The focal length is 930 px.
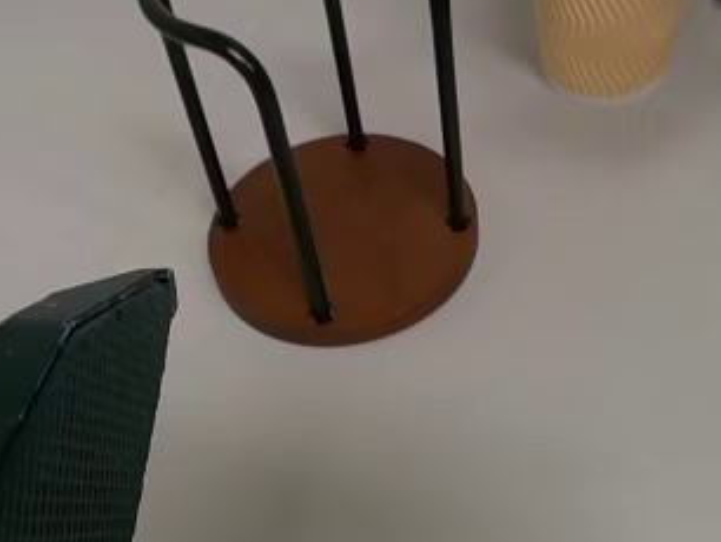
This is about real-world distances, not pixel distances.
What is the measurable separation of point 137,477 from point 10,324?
2.2 cm

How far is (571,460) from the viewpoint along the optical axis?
286 mm

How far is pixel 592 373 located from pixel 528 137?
0.12 m

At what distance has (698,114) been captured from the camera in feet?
1.23

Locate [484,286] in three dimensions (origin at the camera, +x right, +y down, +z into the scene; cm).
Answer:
(4.5, 0.5, 33.6)

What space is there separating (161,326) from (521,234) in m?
0.26

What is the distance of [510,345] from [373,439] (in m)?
0.06

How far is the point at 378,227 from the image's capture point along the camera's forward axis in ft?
1.16

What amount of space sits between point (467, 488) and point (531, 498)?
0.063ft

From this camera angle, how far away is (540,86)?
0.40 meters

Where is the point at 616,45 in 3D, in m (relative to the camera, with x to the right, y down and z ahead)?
(0.102, -0.090, 0.365)

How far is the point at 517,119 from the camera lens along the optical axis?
0.39m

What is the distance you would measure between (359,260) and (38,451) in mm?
278

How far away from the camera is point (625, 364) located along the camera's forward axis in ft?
1.00

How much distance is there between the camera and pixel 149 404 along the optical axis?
0.10 meters

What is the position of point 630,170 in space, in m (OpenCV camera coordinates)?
(0.106, -0.039, 0.361)

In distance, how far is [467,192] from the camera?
14.17 inches

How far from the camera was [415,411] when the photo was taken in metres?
0.31
